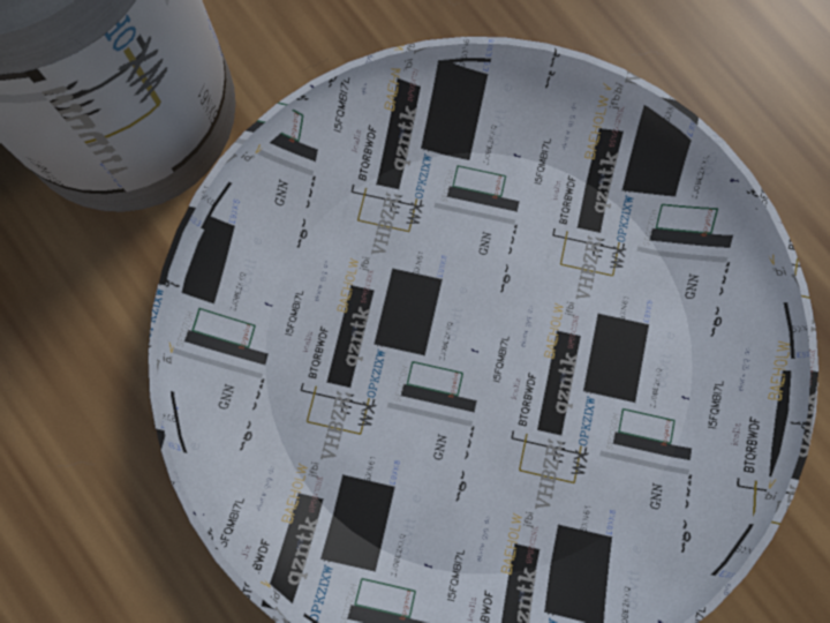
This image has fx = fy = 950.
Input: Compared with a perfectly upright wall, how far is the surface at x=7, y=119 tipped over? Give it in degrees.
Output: 0 deg
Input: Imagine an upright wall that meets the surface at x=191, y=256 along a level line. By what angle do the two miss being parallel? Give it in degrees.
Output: 43 deg
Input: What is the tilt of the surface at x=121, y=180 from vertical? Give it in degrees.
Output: 0 deg
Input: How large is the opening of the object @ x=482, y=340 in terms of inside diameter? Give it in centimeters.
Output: 16.9 centimetres
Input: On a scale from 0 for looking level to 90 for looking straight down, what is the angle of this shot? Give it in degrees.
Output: 77 deg
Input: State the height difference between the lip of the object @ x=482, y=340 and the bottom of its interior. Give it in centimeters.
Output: 1.8 centimetres
